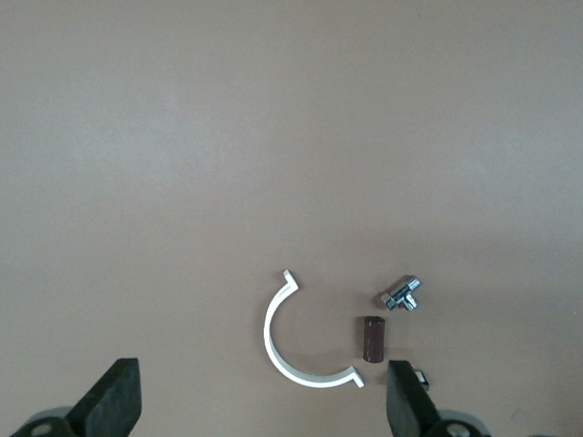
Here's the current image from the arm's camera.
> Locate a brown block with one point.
(374, 338)
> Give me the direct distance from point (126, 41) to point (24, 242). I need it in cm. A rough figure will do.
32
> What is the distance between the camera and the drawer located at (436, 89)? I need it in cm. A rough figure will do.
Can't see any drawer
